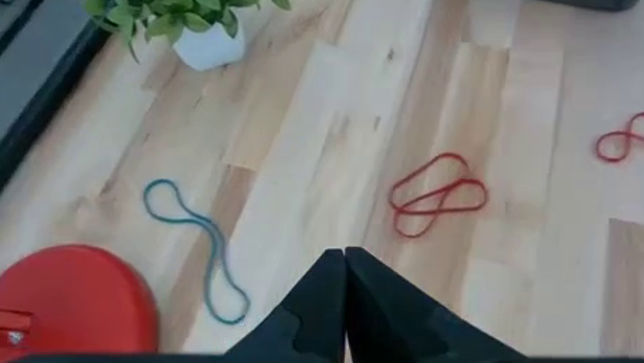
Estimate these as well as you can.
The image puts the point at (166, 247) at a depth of thirty-six centimetres.
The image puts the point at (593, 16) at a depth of forty-three centimetres.
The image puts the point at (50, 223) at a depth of thirty-eight centimetres.
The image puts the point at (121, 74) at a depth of forty-six centimetres.
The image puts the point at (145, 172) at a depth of forty centimetres.
